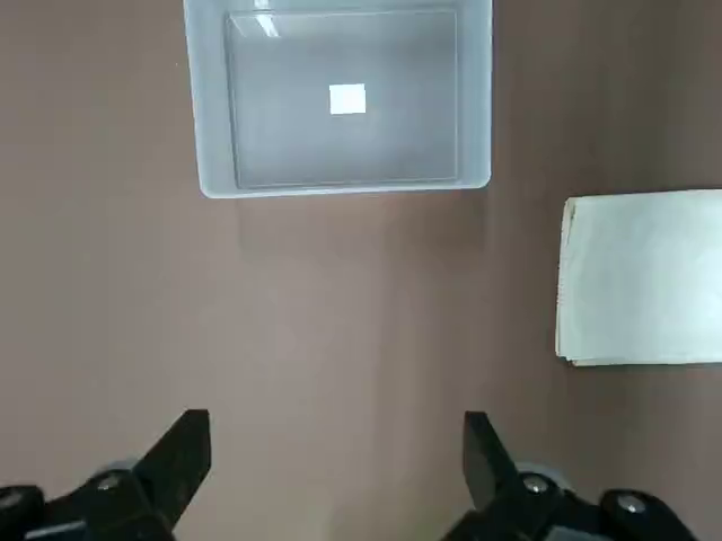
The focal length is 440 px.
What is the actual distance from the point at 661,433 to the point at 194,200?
2.466ft

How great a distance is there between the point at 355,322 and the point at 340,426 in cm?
15.9

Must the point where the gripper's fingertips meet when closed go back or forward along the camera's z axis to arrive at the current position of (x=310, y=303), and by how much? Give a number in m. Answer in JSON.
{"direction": "forward", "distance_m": 0.453}

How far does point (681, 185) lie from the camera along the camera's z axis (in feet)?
1.918

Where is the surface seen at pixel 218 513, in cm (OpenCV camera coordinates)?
(-22.0, 36.2, 66.2)

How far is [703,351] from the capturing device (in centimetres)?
60.6

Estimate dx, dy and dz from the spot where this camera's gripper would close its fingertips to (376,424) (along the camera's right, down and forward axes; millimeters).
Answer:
(28, 166, 484)

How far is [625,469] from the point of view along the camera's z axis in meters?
0.654

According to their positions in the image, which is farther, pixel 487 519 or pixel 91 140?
pixel 91 140

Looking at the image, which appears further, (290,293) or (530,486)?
(290,293)

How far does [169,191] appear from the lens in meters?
0.582

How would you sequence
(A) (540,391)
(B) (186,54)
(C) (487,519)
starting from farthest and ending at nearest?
1. (A) (540,391)
2. (B) (186,54)
3. (C) (487,519)

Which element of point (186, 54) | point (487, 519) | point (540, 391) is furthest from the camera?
point (540, 391)

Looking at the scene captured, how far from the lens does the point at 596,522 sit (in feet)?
0.300

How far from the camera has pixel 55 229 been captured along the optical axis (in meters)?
0.590

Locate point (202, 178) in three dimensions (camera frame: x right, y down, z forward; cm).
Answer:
(-17.7, -10.9, 48.2)

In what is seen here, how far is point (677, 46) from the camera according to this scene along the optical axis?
55.5cm

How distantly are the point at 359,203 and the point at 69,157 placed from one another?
15.30 inches

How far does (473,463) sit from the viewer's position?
0.130m

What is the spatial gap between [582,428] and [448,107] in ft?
1.641

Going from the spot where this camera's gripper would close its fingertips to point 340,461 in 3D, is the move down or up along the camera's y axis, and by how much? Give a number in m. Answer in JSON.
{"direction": "down", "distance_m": 0.225}

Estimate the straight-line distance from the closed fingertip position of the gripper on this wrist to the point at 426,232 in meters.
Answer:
0.461

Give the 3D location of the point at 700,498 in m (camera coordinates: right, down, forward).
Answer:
(0.513, 0.339, 0.663)

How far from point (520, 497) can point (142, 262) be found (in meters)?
0.611

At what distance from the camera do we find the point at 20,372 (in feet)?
2.044

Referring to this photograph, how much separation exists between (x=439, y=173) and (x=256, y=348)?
35.0 centimetres

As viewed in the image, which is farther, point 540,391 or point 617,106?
point 540,391
